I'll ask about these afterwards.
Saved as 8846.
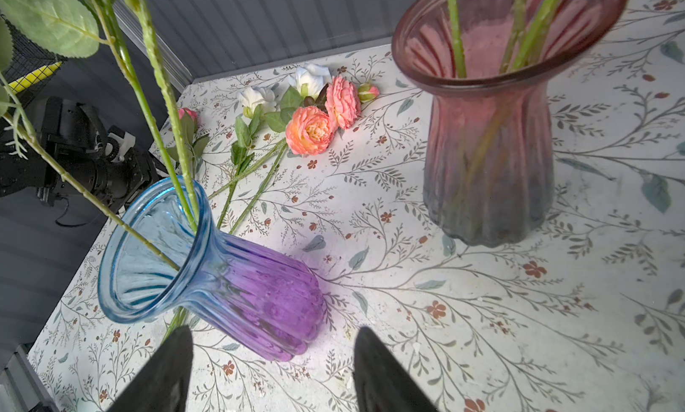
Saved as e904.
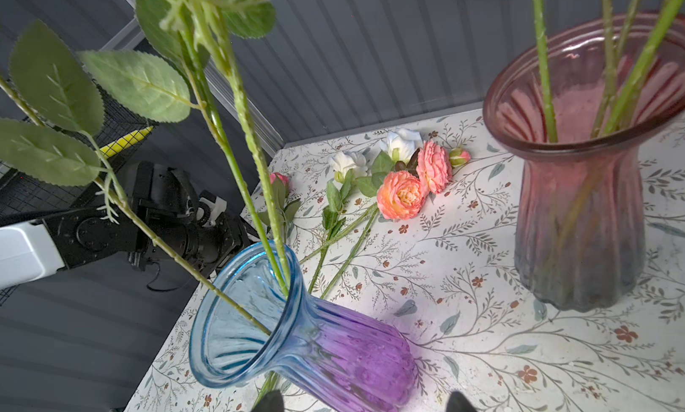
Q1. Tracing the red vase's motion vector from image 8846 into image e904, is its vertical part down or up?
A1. down

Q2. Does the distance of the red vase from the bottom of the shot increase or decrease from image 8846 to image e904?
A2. decrease

